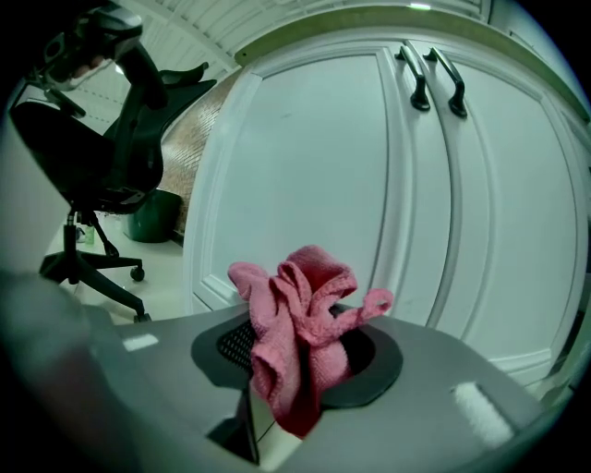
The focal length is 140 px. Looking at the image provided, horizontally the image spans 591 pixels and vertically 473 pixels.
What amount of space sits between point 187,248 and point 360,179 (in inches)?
10.63

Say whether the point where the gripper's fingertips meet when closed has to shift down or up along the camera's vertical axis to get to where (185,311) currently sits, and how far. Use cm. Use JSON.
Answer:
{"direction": "down", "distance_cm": 10.4}

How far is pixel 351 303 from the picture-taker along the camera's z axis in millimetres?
97

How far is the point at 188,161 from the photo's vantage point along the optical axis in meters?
1.366

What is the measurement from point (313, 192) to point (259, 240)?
71 mm

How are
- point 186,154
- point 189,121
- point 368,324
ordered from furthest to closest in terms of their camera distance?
point 189,121
point 186,154
point 368,324

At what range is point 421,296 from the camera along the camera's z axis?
0.234 ft

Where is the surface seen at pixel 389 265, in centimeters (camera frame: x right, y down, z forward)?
(6.4, 2.2, 8.5)

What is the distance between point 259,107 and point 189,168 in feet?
5.796

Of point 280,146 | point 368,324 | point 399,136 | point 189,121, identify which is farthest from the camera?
point 189,121

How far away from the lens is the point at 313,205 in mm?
115

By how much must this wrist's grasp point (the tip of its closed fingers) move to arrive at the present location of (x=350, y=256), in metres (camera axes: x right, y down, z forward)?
(0.047, -0.036, -0.007)

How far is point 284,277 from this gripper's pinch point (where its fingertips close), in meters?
0.024

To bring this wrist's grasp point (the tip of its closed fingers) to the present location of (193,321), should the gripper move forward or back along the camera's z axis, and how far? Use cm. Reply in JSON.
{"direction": "back", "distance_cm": 5.2}

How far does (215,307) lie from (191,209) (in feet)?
0.547

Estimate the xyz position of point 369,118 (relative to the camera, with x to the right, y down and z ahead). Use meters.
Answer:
(0.066, -0.104, 0.096)

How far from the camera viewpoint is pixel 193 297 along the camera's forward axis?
0.195 m

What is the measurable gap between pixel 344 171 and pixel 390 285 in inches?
3.65

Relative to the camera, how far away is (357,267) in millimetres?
96

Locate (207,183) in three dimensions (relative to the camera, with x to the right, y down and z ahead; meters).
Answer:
(-0.139, -0.078, 0.188)

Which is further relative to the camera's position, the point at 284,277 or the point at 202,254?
the point at 202,254

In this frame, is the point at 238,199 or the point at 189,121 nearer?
the point at 238,199

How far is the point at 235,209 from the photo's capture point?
0.523ft

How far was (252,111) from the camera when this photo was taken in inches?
6.54

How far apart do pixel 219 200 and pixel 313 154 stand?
0.452 ft

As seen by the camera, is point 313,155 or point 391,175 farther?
point 313,155

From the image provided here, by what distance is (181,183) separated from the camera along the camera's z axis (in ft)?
4.551
